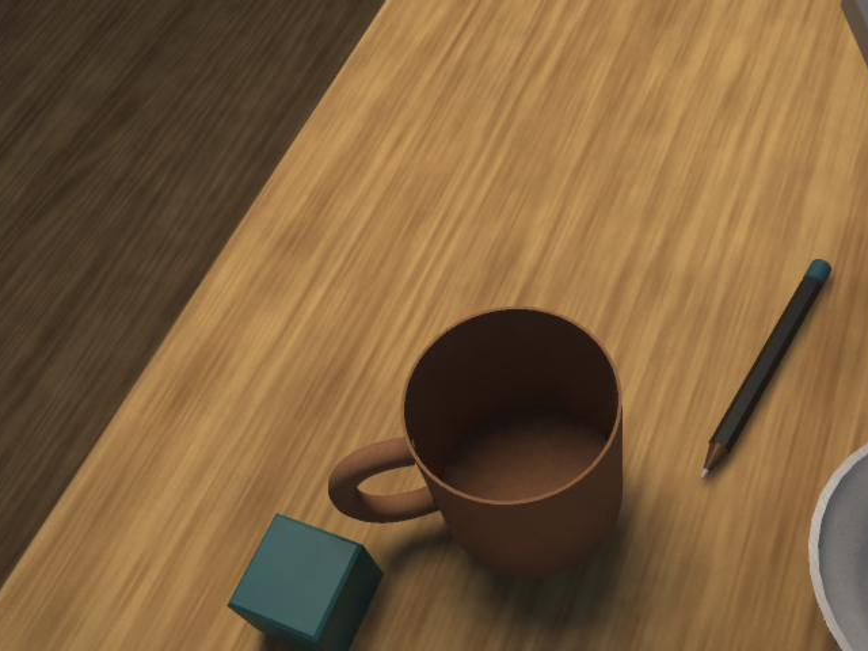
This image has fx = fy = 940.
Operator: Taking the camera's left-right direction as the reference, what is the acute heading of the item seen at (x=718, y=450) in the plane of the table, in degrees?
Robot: 55
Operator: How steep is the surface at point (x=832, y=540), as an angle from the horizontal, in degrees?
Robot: 58
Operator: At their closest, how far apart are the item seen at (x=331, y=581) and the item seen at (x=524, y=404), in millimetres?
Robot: 8
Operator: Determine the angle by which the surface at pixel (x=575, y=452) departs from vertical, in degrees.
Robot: 90
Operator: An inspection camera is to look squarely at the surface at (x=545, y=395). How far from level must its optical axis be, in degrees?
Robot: 1
